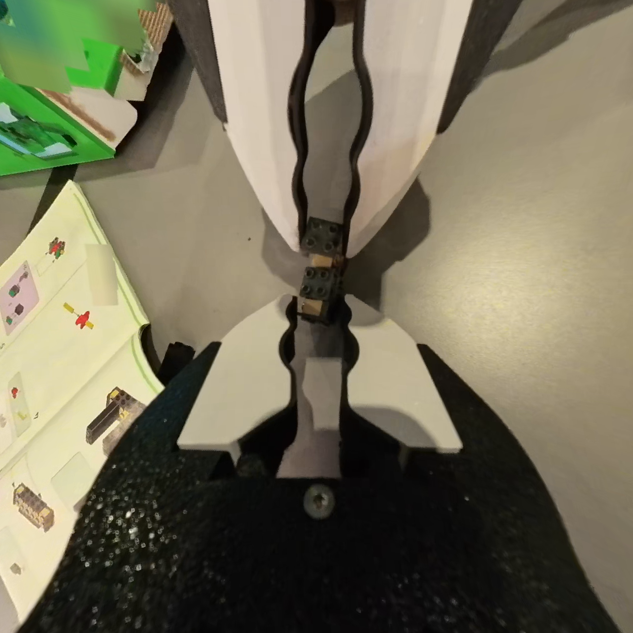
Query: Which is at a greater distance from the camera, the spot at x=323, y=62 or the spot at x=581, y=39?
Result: spot at x=323, y=62
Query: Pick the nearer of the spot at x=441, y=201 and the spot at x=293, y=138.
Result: spot at x=293, y=138
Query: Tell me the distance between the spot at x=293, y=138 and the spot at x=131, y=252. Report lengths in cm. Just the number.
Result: 19.5
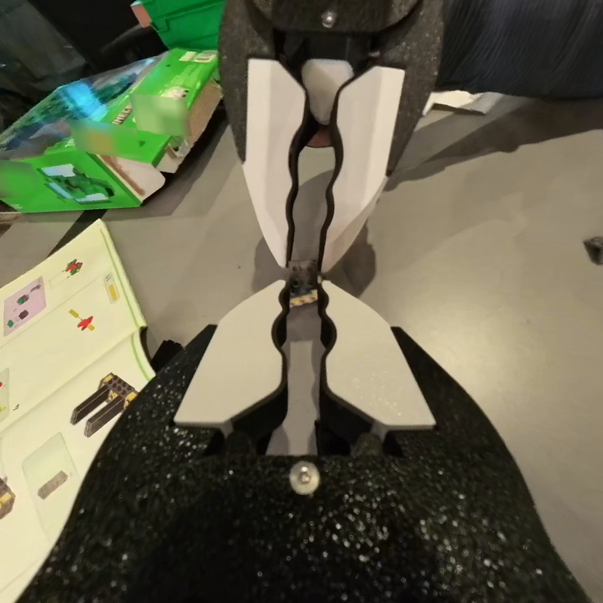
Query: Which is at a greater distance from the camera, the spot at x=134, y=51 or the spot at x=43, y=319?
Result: spot at x=134, y=51
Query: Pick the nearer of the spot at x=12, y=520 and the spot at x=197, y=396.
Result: spot at x=197, y=396
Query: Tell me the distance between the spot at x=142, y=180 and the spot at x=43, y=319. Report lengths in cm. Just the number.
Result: 18.4
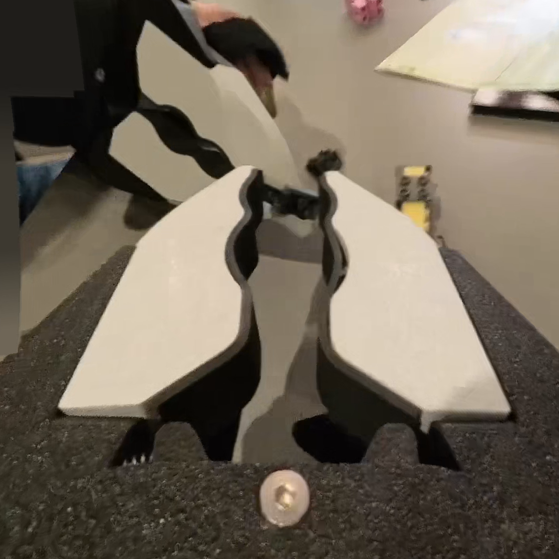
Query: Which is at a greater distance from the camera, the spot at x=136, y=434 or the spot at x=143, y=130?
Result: spot at x=143, y=130
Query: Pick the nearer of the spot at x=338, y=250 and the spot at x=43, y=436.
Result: spot at x=43, y=436
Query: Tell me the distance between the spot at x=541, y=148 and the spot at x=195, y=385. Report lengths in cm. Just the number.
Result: 22.1
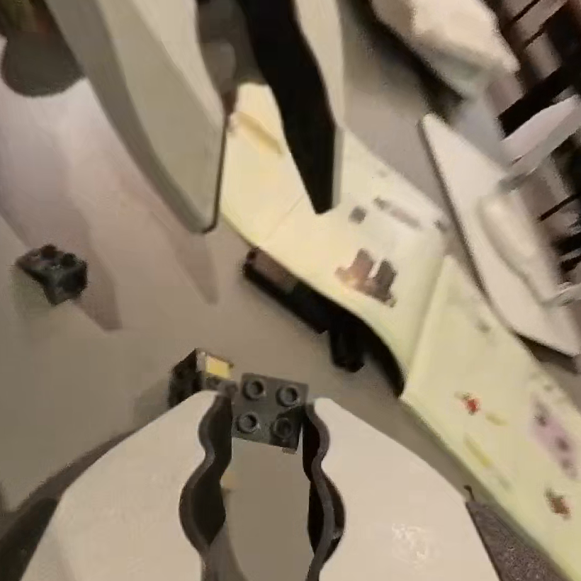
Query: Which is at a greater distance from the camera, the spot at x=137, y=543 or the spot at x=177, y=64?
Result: spot at x=177, y=64
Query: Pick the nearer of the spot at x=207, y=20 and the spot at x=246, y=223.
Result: spot at x=207, y=20
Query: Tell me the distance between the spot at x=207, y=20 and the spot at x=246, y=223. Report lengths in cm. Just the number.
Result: 11.1
